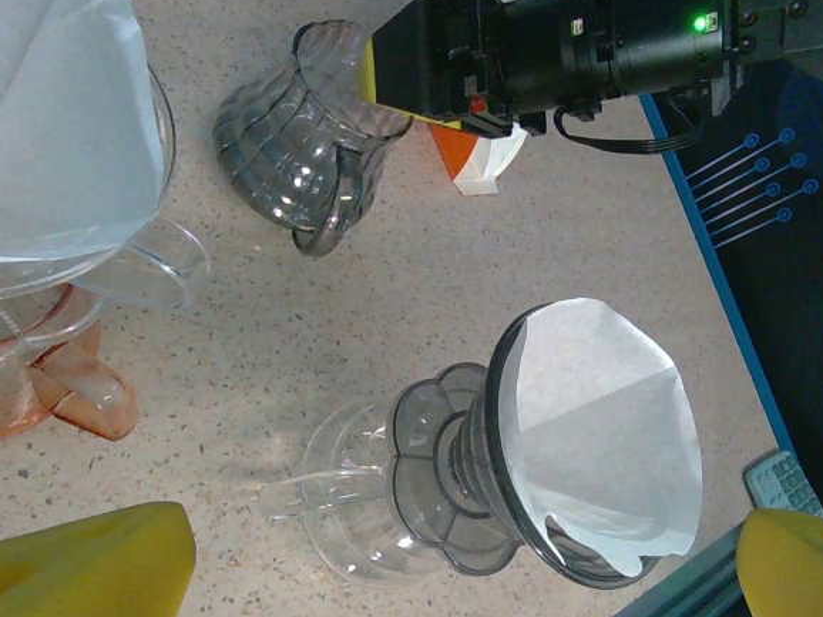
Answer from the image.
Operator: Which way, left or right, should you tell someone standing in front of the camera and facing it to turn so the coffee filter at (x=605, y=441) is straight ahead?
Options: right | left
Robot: left
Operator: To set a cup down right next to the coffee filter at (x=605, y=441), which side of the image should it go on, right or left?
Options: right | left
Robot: right
